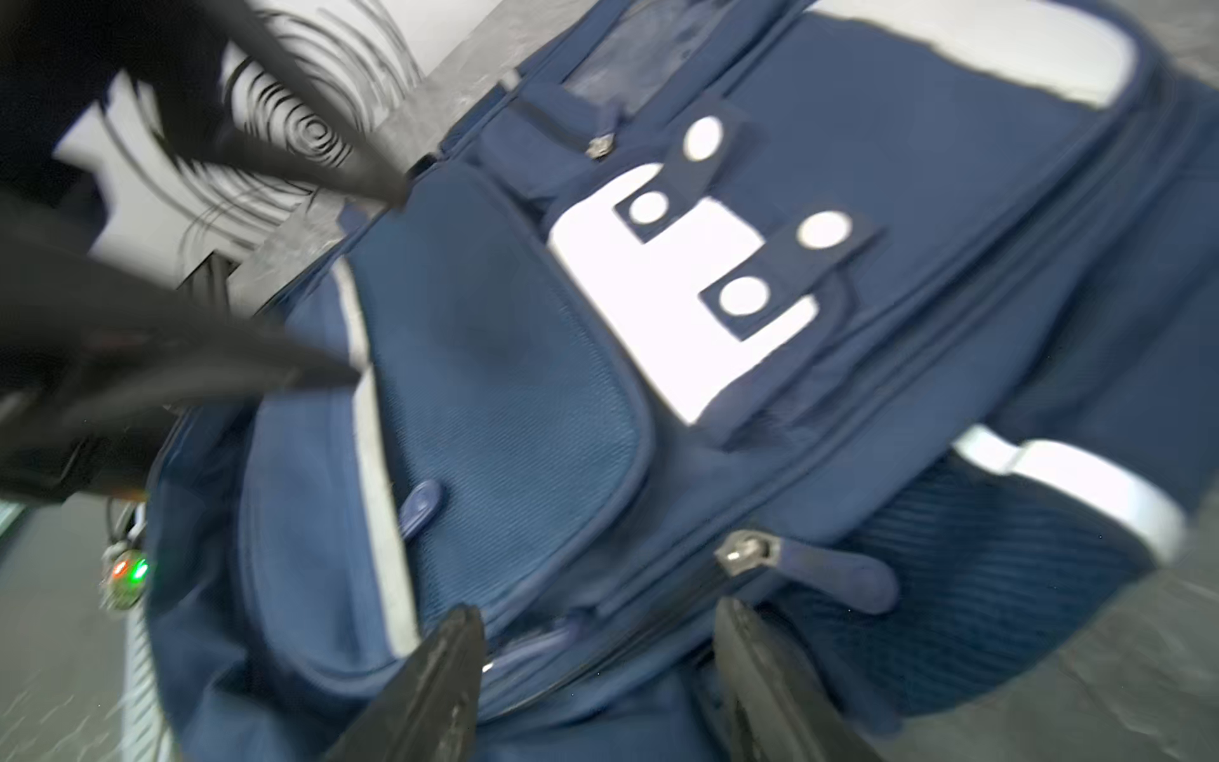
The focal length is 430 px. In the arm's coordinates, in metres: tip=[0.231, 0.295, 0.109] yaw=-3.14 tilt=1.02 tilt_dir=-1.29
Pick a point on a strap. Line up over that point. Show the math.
Strap: pixel (1056, 464)
Where the gripper would land: (650, 621)
Offset right in the picture ≈ 0.109 m
Offset up in the picture ≈ 0.032 m
Picture right, in the arm's axes = (cos(yaw), sin(yaw)) = (cos(-3.14), sin(-3.14)) = (-1.000, -0.002)
Picture up, in the arm's axes = (-sin(yaw), cos(yaw)) = (0.002, -1.000)
Move = offset right × picture right + offset up × picture up = 0.109 × (-1.000, -0.002) + 0.032 × (0.002, -1.000) = (-0.109, -0.032) m
Goal = tip + move = (0.231, 0.295) + (-0.109, -0.032) = (0.122, 0.263) m
Length of the move = √((-0.109)² + (-0.032)²) = 0.114 m
Lined up before moving (within 0.02 m)? 0.114 ≥ 0.02, so no
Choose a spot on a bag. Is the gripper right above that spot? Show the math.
Bag: pixel (772, 315)
Where the gripper would land: (650, 621)
Offset right in the picture ≈ 0.051 m
Offset up in the picture ≈ 0.083 m
Picture right, in the arm's axes = (cos(yaw), sin(yaw)) = (cos(-3.14), sin(-3.14)) = (-1.000, -0.002)
Picture up, in the arm's axes = (-sin(yaw), cos(yaw)) = (0.002, -1.000)
Move = offset right × picture right + offset up × picture up = 0.051 × (-1.000, -0.002) + 0.083 × (0.002, -1.000) = (-0.051, -0.083) m
Goal = tip + move = (0.231, 0.295) + (-0.051, -0.083) = (0.180, 0.212) m
Length of the move = √((-0.051)² + (-0.083)²) = 0.097 m
Lined up (within 0.02 m)? 0.097 ≥ 0.02, so no
